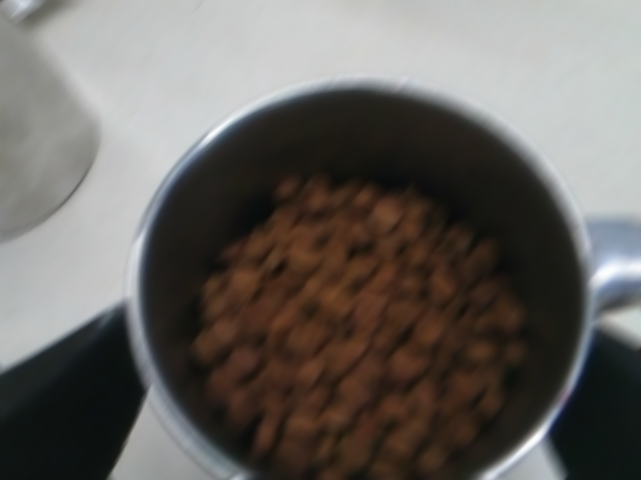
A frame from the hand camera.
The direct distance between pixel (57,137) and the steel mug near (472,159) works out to 5.7 inches.
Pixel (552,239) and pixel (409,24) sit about 6.3 inches from each other.
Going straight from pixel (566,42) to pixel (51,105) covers 7.9 inches.
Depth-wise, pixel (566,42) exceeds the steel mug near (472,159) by 4.3 inches.
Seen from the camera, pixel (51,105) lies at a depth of 6.7 inches.
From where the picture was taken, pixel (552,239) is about 3.6 inches away.
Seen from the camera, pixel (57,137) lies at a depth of 6.9 inches.
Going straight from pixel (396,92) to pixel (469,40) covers 5.5 inches.
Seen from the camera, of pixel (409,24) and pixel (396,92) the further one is pixel (409,24).
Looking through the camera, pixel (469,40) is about 8.4 inches away.
